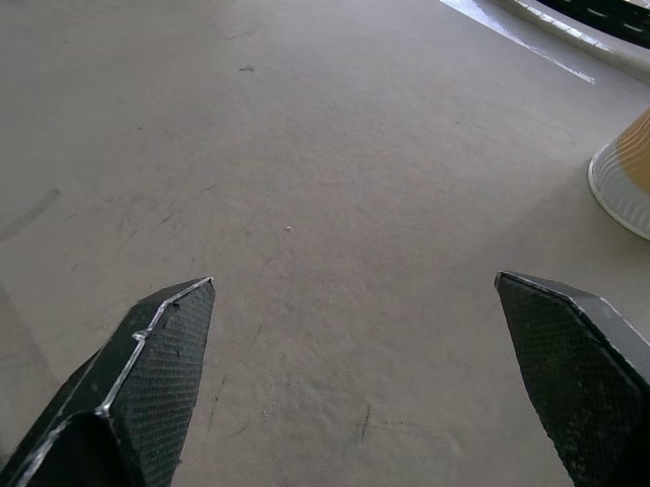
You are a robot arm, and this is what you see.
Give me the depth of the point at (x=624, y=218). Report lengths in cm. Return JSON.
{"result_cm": 18.0}
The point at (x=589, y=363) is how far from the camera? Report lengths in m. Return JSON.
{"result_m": 0.067}
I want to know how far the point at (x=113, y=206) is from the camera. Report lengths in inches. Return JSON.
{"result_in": 6.5}
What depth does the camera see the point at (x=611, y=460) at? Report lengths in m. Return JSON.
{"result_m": 0.062}
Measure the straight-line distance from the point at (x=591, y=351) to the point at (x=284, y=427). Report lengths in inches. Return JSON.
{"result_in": 3.4}
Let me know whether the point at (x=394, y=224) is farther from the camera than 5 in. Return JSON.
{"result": true}
